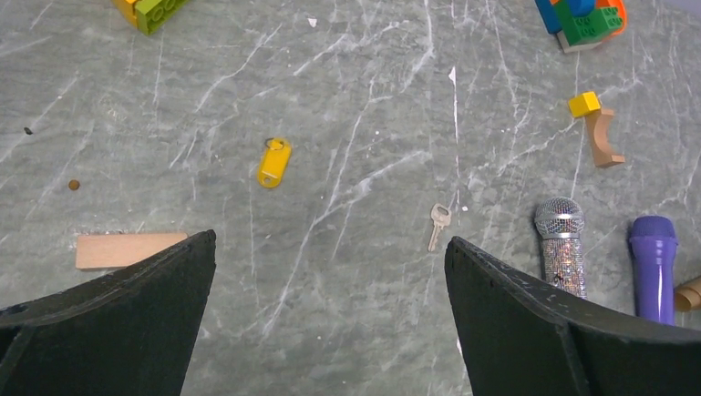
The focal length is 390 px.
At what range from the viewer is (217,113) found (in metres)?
0.353

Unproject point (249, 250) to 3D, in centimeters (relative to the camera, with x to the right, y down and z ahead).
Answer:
(-8.7, 4.5, 33.8)

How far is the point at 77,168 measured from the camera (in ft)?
0.989

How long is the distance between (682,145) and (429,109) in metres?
0.477

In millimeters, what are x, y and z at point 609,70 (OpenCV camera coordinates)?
(395, -195, 598)

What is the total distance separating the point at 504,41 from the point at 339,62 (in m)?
0.250

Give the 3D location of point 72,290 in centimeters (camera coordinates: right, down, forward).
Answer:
(-6.4, 2.1, 8.8)

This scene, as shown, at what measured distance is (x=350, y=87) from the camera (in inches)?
16.27

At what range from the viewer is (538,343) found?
0.078 metres

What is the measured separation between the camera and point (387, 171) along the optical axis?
16.07 inches

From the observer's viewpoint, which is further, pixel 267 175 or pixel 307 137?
pixel 307 137

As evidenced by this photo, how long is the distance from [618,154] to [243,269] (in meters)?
0.520

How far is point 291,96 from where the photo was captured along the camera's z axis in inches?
15.17

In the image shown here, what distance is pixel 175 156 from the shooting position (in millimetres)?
332

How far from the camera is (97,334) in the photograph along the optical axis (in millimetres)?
78

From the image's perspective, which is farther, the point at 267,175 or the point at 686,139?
the point at 686,139

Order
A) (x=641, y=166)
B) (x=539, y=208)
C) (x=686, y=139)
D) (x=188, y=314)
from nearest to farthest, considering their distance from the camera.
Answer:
(x=188, y=314), (x=539, y=208), (x=641, y=166), (x=686, y=139)

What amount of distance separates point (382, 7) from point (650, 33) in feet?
1.715

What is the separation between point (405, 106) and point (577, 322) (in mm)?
384

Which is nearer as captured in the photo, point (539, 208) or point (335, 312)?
point (335, 312)

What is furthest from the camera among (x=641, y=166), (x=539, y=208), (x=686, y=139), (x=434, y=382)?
(x=686, y=139)

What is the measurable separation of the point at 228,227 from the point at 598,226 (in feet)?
1.513

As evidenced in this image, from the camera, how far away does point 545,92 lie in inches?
20.90
